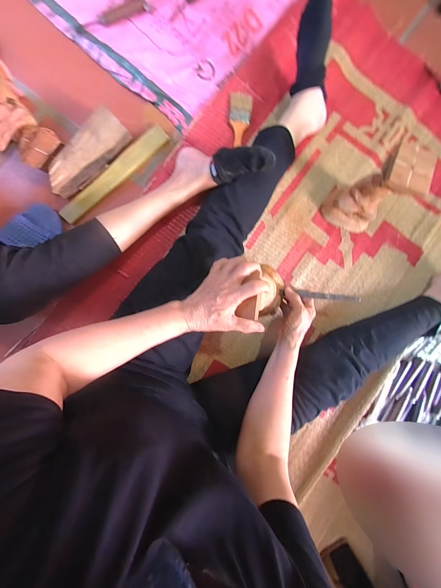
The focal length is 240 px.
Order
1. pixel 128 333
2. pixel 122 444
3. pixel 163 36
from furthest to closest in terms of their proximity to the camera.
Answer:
pixel 163 36, pixel 128 333, pixel 122 444

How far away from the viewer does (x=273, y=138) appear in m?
0.498

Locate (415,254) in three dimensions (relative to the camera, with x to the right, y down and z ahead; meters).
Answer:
(0.473, -0.095, 0.581)

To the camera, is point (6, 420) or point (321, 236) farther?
point (321, 236)

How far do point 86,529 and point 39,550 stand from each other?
0.024m

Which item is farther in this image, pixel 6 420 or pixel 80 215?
pixel 80 215

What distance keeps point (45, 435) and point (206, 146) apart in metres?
0.584

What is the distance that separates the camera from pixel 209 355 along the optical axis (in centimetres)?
55.9

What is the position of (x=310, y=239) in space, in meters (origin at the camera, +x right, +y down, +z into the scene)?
(0.216, -0.130, 0.574)

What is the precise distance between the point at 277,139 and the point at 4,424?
0.590 metres

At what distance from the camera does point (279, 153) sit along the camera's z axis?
49.6 cm

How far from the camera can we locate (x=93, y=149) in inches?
18.94

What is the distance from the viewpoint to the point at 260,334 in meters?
0.564

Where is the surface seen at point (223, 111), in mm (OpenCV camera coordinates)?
(7, -409, 536)

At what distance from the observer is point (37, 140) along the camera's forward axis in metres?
0.452

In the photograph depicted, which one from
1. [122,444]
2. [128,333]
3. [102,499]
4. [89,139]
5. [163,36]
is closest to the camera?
[102,499]

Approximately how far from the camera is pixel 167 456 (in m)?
0.231

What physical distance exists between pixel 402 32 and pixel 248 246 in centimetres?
62.9

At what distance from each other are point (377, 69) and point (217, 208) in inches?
21.00

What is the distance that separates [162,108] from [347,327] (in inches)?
24.76

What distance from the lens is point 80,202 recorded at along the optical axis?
20.02 inches

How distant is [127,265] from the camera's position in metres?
0.526
